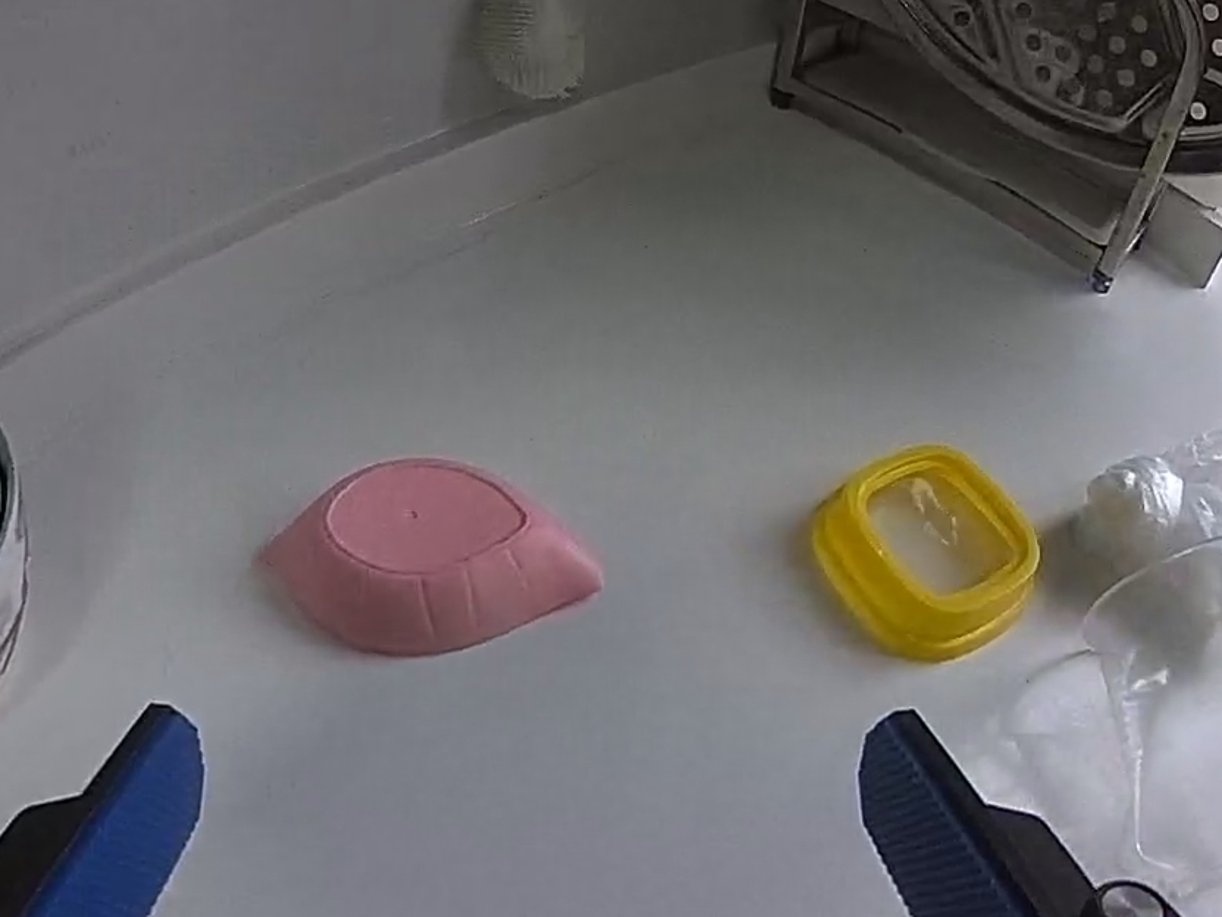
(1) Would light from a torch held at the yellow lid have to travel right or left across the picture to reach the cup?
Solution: right
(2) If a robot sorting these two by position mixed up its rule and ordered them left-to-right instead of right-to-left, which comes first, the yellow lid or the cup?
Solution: the yellow lid
